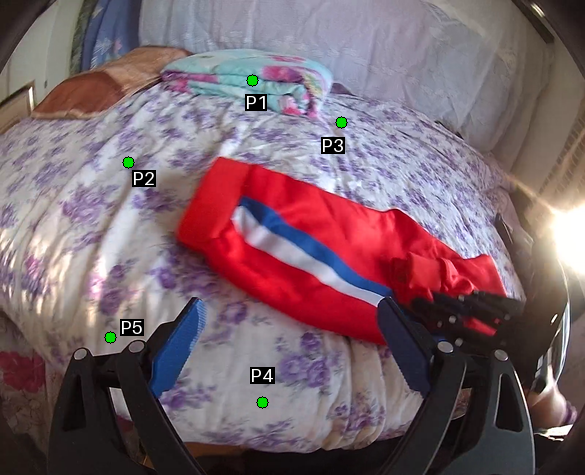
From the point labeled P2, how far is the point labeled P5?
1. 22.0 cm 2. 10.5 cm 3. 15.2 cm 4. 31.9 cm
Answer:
1
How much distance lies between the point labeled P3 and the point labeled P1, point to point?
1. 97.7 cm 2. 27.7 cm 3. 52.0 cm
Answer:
2
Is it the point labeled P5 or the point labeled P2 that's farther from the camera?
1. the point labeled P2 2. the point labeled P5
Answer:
1
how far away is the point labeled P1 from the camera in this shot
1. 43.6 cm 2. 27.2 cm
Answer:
1
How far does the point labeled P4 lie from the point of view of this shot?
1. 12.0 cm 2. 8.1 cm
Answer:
1
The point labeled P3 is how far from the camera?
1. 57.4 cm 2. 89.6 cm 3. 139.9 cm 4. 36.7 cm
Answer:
1
